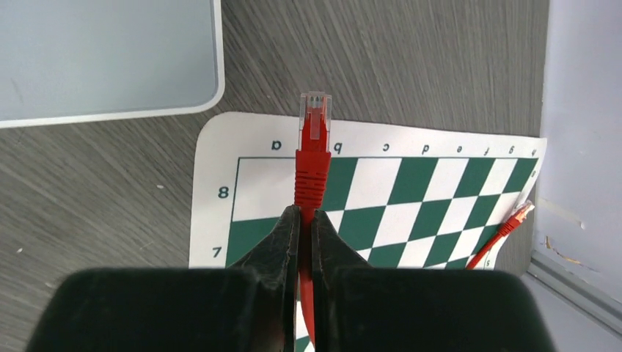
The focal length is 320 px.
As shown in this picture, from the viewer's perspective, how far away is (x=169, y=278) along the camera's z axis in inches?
1.33

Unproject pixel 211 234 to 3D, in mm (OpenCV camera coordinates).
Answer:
(-54, 30, 168)

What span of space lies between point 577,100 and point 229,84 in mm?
289

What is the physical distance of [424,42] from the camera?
180 mm

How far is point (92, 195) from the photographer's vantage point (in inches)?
5.19

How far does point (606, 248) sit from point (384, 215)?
0.981 ft

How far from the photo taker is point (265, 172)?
0.167 meters

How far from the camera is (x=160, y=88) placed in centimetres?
10.9

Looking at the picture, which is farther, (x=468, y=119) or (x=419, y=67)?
(x=468, y=119)

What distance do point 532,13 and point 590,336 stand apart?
42.0 cm

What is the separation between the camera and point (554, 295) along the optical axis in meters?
0.446

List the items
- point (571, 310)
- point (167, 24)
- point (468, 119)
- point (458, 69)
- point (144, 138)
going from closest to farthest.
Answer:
1. point (167, 24)
2. point (144, 138)
3. point (458, 69)
4. point (468, 119)
5. point (571, 310)

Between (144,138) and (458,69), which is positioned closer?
(144,138)

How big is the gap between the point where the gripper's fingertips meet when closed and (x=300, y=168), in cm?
3.5

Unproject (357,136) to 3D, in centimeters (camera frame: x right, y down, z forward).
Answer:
(2.6, -2.4, 18.6)

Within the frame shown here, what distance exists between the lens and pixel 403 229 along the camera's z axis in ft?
0.832

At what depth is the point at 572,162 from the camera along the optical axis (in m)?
0.309

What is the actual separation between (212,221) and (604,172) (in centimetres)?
34.5

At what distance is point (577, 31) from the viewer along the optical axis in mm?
230

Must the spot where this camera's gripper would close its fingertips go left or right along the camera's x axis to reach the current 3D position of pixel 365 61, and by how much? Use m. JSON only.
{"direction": "right", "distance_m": 0.031}

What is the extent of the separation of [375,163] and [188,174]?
0.114m

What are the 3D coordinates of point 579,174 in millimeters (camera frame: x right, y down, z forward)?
(265, -2, 312)

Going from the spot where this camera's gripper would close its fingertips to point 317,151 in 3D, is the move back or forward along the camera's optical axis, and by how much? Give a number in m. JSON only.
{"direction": "back", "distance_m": 0.030}

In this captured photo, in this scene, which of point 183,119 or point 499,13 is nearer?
point 183,119

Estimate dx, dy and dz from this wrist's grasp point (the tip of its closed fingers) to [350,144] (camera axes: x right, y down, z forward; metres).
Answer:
(0.025, -0.036, 0.037)

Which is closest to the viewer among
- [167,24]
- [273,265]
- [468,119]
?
[273,265]

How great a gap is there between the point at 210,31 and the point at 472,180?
243 mm
